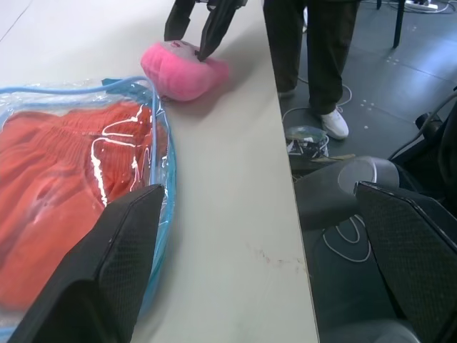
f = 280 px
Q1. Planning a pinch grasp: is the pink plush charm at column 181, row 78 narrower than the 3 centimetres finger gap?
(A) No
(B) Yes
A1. A

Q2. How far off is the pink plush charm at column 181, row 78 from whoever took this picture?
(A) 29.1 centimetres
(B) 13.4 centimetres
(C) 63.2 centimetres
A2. A

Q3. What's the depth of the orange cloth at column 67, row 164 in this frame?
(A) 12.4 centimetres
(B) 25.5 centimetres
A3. B

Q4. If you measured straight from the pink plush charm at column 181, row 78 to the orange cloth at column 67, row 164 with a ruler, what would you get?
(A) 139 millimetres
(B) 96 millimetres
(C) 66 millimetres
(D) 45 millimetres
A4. A

